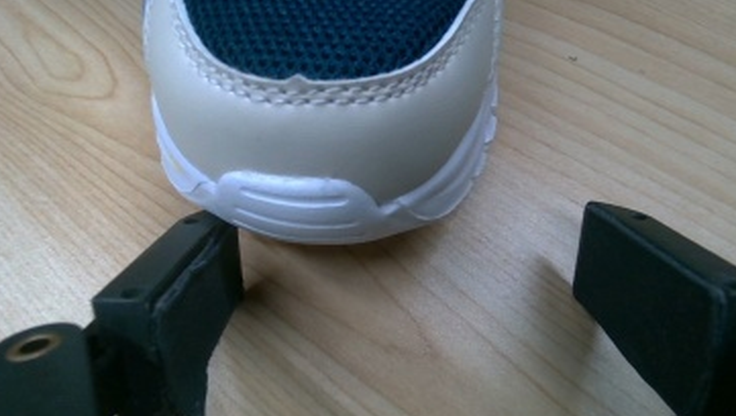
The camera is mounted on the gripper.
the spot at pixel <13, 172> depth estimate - 11.9 cm
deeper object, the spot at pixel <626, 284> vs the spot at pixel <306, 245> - The spot at pixel <306, 245>
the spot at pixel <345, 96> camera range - 5.9 cm
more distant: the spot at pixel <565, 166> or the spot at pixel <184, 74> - The spot at pixel <565, 166>
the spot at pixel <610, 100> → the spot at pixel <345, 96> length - 10.3 cm
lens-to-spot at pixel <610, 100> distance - 12.8 cm
